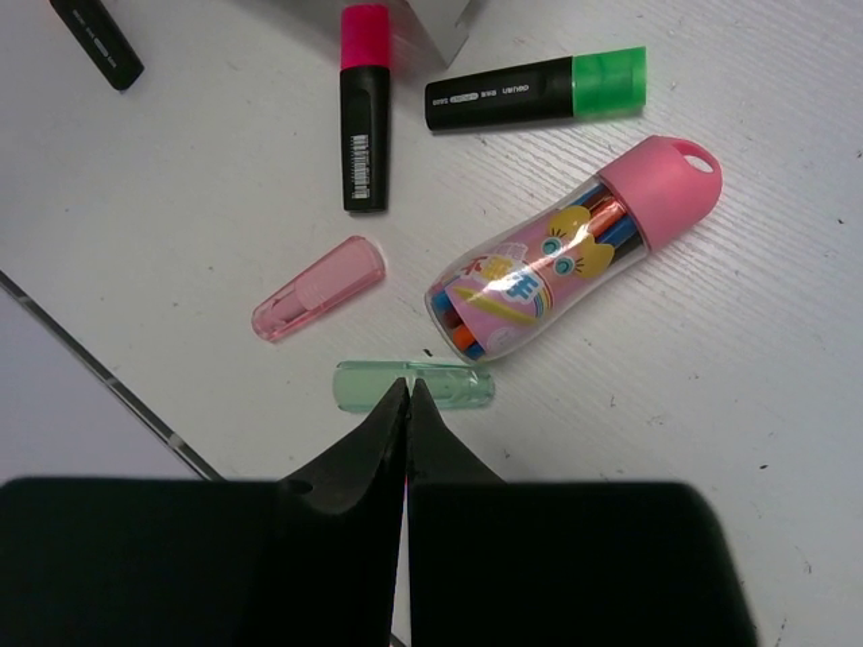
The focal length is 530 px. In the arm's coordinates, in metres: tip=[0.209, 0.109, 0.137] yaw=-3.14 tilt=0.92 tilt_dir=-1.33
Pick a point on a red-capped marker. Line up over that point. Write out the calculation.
Red-capped marker: at (366, 108)
Spot straight below the gripper: (492, 364)
Offset right in the image: about -0.064 m
Offset up in the image: about 0.132 m
Image right, in the arm's axes = (cos(yaw), sin(yaw)) = (cos(-3.14), sin(-3.14)) = (-1.000, -0.002)
Image up, in the arm's axes = (-sin(yaw), cos(yaw)) = (0.002, -1.000)
Move = offset right * image right + offset up * image up = -0.064 * (-1.000, -0.002) + 0.132 * (0.002, -1.000) = (0.064, -0.132) m
Goal = tip + move = (0.209, 0.109) + (0.064, -0.132) = (0.273, -0.023) m
Distance to move = sqrt(0.064^2 + (-0.132)^2) = 0.147 m
Already lined up (within 0.02 m)? 0.147 >= 0.02, so no
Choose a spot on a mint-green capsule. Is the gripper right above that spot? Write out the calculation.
Mint-green capsule: at (452, 387)
Spot straight below the gripper: (492, 364)
Offset right in the image: about -0.019 m
Offset up in the image: about -0.011 m
Image right, in the arm's axes = (cos(yaw), sin(yaw)) = (cos(-3.14), sin(-3.14)) = (-1.000, -0.002)
Image up, in the arm's axes = (-sin(yaw), cos(yaw)) = (0.002, -1.000)
Move = offset right * image right + offset up * image up = -0.019 * (-1.000, -0.002) + (-0.011) * (0.002, -1.000) = (0.019, 0.011) m
Goal = tip + move = (0.209, 0.109) + (0.019, 0.011) = (0.228, 0.120) m
Distance to move = sqrt(0.019^2 + 0.011^2) = 0.022 m
Lined up (within 0.02 m)? 0.022 >= 0.02, so no
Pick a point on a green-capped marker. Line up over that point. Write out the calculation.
Green-capped marker: at (533, 86)
Spot straight below the gripper: (492, 364)
Offset right in the image: about 0.022 m
Offset up in the image: about 0.132 m
Image right, in the arm's axes = (cos(yaw), sin(yaw)) = (cos(-3.14), sin(-3.14)) = (-1.000, -0.002)
Image up, in the arm's axes = (-sin(yaw), cos(yaw)) = (0.002, -1.000)
Move = offset right * image right + offset up * image up = 0.022 * (-1.000, -0.002) + 0.132 * (0.002, -1.000) = (-0.022, -0.132) m
Goal = tip + move = (0.209, 0.109) + (-0.022, -0.132) = (0.187, -0.023) m
Distance to move = sqrt((-0.022)^2 + (-0.132)^2) = 0.134 m
Already lined up (within 0.02 m)? 0.134 >= 0.02, so no
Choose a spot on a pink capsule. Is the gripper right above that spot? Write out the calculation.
Pink capsule: at (318, 287)
Spot straight below the gripper: (492, 364)
Offset right in the image: about -0.093 m
Offset up in the image: about 0.040 m
Image right, in the arm's axes = (cos(yaw), sin(yaw)) = (cos(-3.14), sin(-3.14)) = (-1.000, -0.002)
Image up, in the arm's axes = (-sin(yaw), cos(yaw)) = (0.002, -1.000)
Move = offset right * image right + offset up * image up = -0.093 * (-1.000, -0.002) + 0.040 * (0.002, -1.000) = (0.093, -0.040) m
Goal = tip + move = (0.209, 0.109) + (0.093, -0.040) = (0.302, 0.069) m
Distance to move = sqrt(0.093^2 + (-0.040)^2) = 0.101 m
Lined up (within 0.02 m)? 0.101 >= 0.02, so no
